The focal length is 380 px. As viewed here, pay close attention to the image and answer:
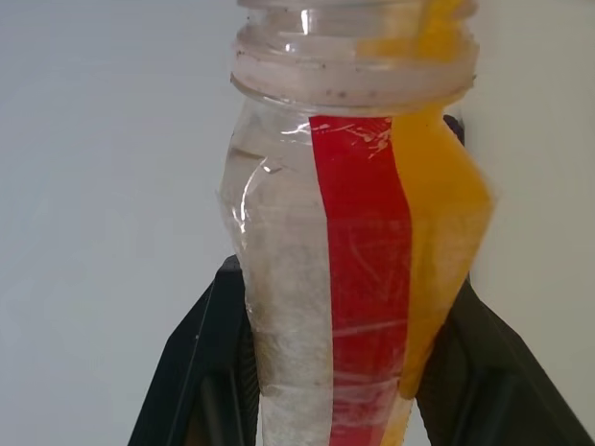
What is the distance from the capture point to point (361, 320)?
6.2 cm

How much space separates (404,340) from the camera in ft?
0.213

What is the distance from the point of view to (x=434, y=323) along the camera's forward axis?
0.212ft

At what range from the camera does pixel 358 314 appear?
62 mm

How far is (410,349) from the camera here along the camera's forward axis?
0.066m

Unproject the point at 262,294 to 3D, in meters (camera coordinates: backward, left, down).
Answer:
(-0.064, 0.006, 0.012)

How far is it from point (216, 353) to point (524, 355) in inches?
1.98

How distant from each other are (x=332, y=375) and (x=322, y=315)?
14mm

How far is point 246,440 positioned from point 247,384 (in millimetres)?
12

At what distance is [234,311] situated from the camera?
67 millimetres

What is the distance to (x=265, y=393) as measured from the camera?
0.076 metres

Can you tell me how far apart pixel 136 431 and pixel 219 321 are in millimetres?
20

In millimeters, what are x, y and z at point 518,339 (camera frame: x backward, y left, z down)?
(-63, -37, 20)

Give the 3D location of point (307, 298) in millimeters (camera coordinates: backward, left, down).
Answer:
(-62, -2, 12)

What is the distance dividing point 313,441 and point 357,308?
0.124ft

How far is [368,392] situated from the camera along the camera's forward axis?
0.070 meters

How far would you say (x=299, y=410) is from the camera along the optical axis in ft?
0.245

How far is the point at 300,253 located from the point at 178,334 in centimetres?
2.6
